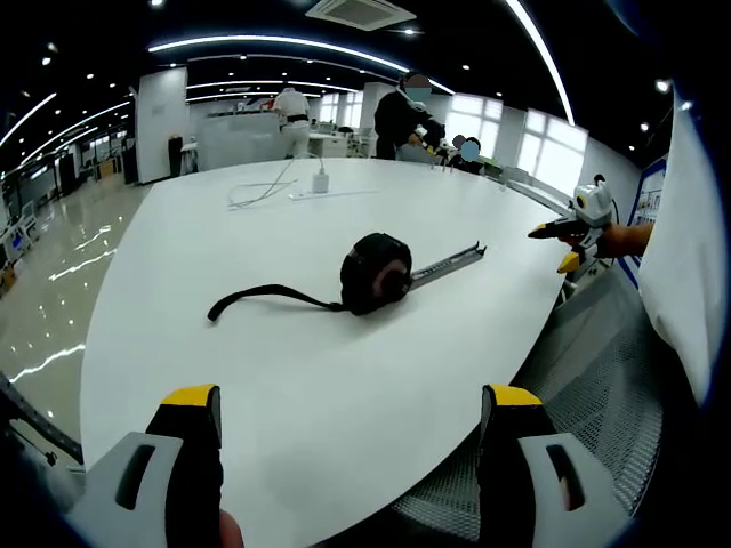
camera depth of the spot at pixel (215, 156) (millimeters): 885
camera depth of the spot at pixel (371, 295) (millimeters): 260
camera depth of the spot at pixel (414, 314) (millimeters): 292
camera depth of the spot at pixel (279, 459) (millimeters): 138
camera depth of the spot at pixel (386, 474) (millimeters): 139
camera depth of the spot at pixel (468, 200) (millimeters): 856
